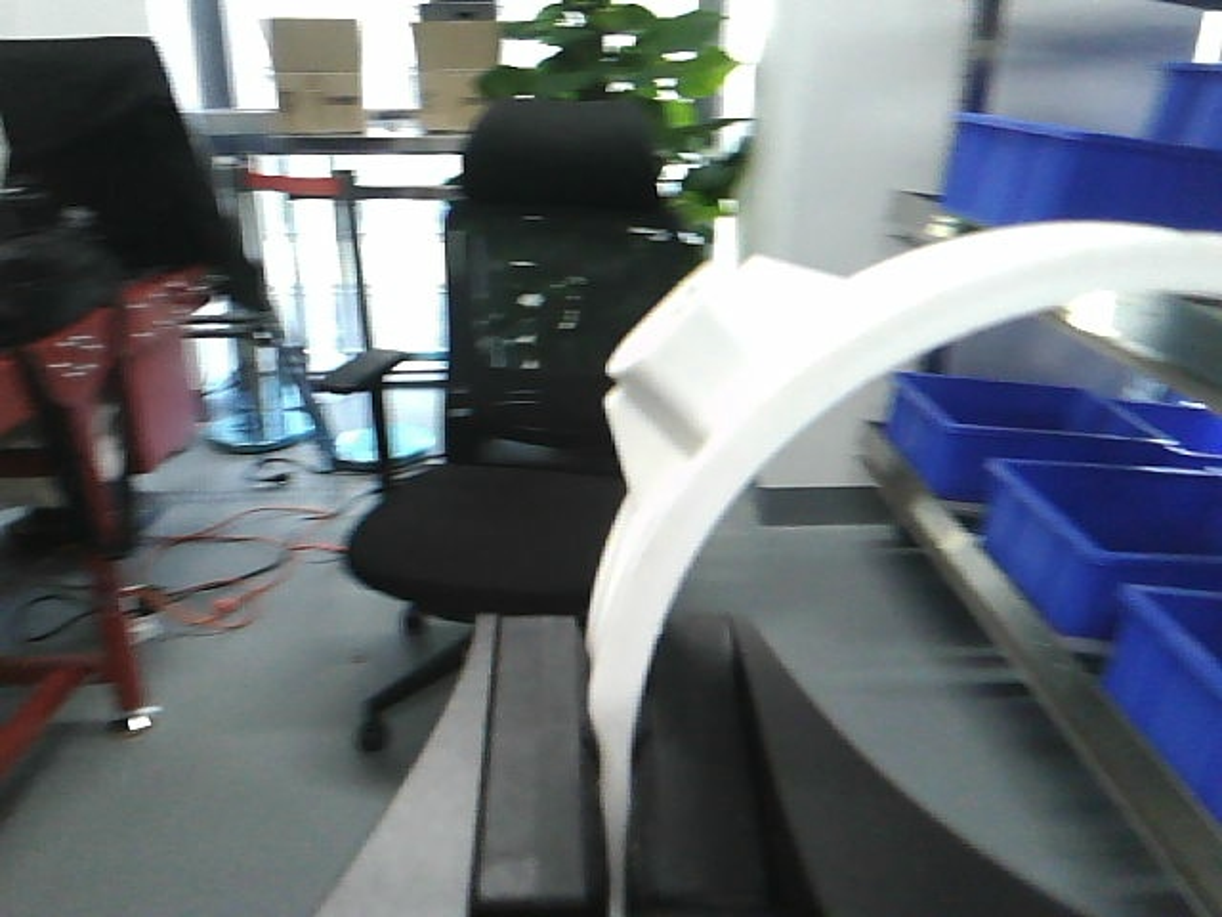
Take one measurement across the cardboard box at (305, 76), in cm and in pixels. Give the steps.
True size ~ 23.0 cm
Edge pixels: (275, 78), (360, 73)
Size in the image = sqrt((360 - 275)**2 + (78 - 73)**2) = 85 px
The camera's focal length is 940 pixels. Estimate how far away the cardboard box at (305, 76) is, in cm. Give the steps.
Depth = focal length * true size / size in the image = 940 * 23.0 / 85 = 254.4 cm
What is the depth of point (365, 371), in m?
1.66
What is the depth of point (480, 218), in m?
1.82
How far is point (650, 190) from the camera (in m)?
1.73
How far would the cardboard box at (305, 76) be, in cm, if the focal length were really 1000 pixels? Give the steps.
Depth = focal length * true size / size in the image = 1000 * 23.0 / 85 = 270.6 cm
